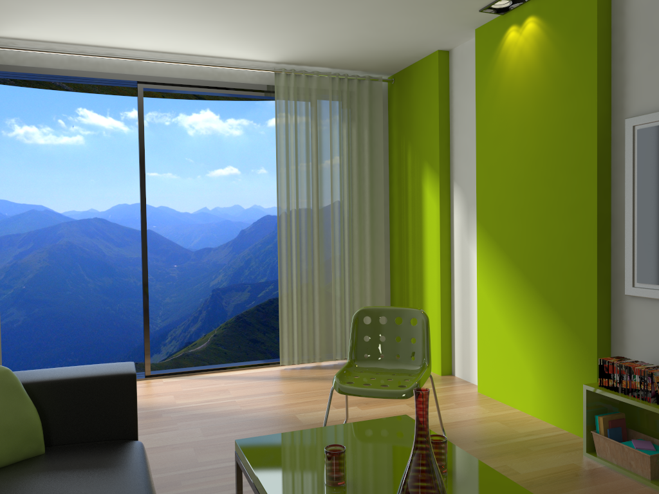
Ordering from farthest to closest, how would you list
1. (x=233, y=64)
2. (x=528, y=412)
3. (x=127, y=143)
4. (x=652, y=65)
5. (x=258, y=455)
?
(x=127, y=143) → (x=233, y=64) → (x=528, y=412) → (x=652, y=65) → (x=258, y=455)

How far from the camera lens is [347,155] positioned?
5116 millimetres

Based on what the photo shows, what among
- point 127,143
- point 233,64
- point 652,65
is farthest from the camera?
point 127,143

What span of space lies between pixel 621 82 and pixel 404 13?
145cm

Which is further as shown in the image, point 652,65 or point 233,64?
point 233,64

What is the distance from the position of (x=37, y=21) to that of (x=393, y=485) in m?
3.69

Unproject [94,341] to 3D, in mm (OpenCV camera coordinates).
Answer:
(-4231, 1707, 10266)

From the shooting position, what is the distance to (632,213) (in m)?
2.99

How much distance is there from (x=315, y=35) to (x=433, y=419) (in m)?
2.81

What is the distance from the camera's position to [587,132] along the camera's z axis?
3.17 m

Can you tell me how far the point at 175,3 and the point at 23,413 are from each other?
257 centimetres

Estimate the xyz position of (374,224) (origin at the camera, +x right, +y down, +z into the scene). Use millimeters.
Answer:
(418, -204, 5256)

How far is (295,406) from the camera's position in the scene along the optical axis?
391 centimetres

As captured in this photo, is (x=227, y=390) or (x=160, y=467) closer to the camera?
(x=160, y=467)

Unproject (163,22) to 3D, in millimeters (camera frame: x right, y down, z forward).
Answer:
(-1131, -1525, 3880)

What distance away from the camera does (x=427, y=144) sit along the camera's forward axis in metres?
4.76

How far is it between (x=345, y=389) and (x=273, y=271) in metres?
8.24

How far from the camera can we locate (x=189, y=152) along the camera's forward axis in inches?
424

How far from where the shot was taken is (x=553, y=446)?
124 inches

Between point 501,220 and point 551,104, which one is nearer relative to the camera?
point 551,104

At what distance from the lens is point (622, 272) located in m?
3.10

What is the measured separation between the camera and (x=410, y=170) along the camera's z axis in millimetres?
5046

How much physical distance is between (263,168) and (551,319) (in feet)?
26.9
